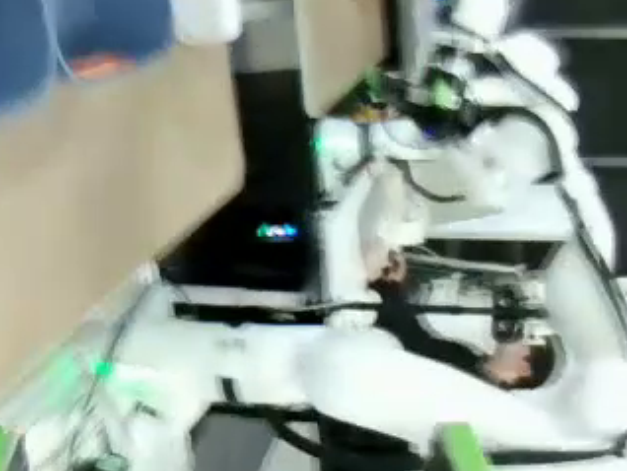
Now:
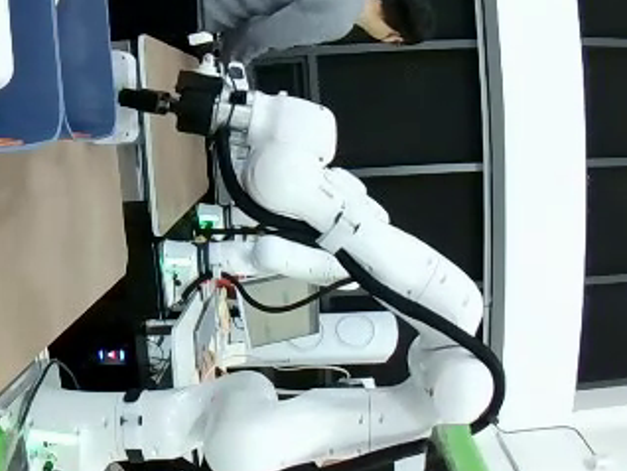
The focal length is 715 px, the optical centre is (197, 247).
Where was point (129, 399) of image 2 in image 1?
[233, 327]
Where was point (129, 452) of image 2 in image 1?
[229, 389]
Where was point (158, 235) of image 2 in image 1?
[314, 115]
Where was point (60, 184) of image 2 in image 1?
[126, 107]
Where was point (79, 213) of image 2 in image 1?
[160, 135]
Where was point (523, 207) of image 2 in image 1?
out of view
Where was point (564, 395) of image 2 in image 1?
out of view
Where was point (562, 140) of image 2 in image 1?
out of view
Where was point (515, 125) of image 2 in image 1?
out of view
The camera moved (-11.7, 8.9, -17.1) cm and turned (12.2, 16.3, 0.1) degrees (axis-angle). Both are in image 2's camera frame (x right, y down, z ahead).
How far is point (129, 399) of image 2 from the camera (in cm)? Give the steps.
Same point in image 1: (233, 327)
Lens distortion: small
Without the rotation = (233, 327) rotated by (-12.2, -16.3, -0.1) degrees = (23, 493)
Disparity in x = 23 - 129 = -106 px
Pixels from centre = 23 - 197 = -174 px
Depth = (focal length * move right - pixels from centre * move ahead) / disparity = (715 * (-11.7) - (-174) * (-17.1)) / (-106) = (-8365.5 - 2975.4) / (-106) = -11340.9 / (-106) = 107.0 cm
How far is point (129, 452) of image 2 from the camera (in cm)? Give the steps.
Same point in image 1: (229, 389)
Lens distortion: too large to triangulate
Depth: about 106.9 cm
